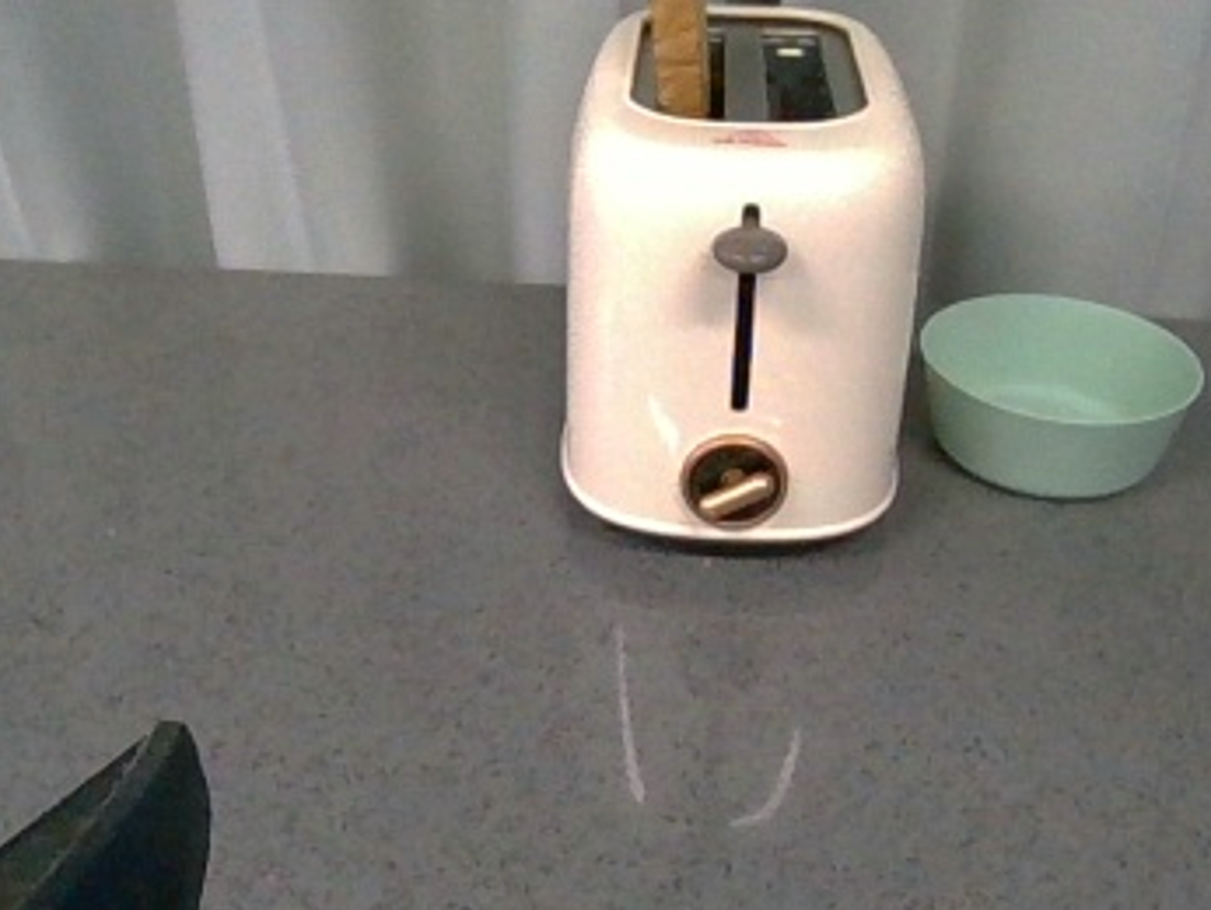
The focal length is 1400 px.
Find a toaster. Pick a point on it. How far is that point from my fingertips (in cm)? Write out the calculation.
Where the fingertips would meet: at (747, 783), depth ≈ 10.2 cm
Toaster: at (747, 239), depth ≈ 46.1 cm
Forward = object depth − fingertip depth = 46.1 − 10.2 = 35.9 cm
Right of the fingertips ≈ 3.1 cm
Down from the fingertips ≈ -10.3 cm
Straight-line distance = √(forward² + right² + down²) = √(35.9² + 3.1² + (-10.3)²) = 37.5 cm
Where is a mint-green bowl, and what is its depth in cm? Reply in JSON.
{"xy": [1034, 365], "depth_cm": 66.5}
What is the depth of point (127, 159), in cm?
77.4
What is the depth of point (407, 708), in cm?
47.5
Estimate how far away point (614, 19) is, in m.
0.669
